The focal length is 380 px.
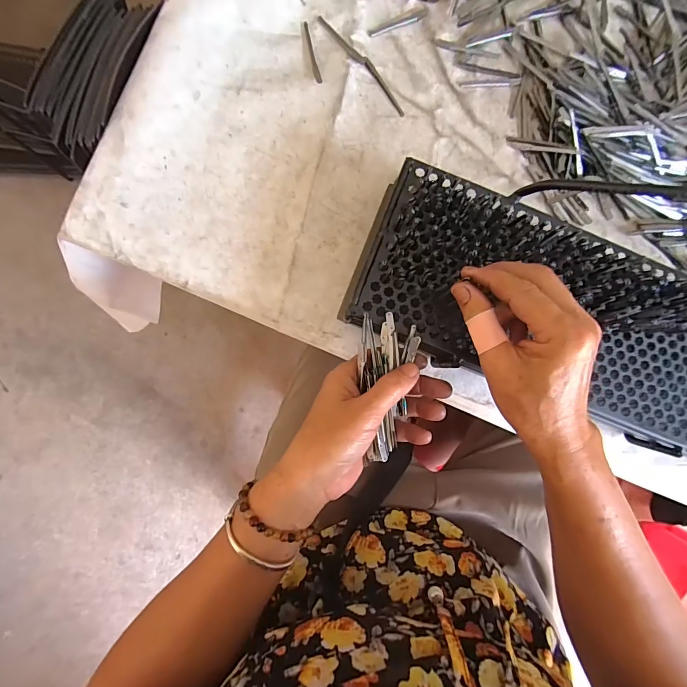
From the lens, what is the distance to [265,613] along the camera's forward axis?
310 mm

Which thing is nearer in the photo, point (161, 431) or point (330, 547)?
point (330, 547)

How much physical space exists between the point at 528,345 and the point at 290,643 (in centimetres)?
24.1

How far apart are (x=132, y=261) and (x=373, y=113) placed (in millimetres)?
277

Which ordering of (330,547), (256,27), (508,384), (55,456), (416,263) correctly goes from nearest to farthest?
(508,384) < (416,263) < (330,547) < (256,27) < (55,456)

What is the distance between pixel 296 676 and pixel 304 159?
15.70 inches

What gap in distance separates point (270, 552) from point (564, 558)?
0.212 meters

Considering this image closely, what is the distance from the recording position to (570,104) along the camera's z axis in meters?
0.381

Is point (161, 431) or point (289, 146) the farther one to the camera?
point (161, 431)

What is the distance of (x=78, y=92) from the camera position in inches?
13.94

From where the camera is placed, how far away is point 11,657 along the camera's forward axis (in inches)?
34.27

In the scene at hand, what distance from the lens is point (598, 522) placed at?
242 millimetres

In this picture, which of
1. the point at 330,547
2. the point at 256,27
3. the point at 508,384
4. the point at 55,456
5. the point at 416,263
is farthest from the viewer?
the point at 55,456

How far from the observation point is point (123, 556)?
901 millimetres

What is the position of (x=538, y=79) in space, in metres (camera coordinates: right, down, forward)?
(0.202, -0.273, 0.389)

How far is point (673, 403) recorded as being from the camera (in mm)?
321

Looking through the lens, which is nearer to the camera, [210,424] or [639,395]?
[639,395]

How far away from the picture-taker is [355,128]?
0.375m

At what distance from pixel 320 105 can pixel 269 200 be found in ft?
0.360

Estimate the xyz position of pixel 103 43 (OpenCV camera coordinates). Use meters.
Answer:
(-0.229, -0.286, 0.359)

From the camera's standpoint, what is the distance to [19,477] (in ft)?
2.915

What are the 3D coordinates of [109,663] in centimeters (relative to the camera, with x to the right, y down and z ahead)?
(-15.4, 21.1, 24.8)

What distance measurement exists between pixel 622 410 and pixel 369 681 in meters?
0.279
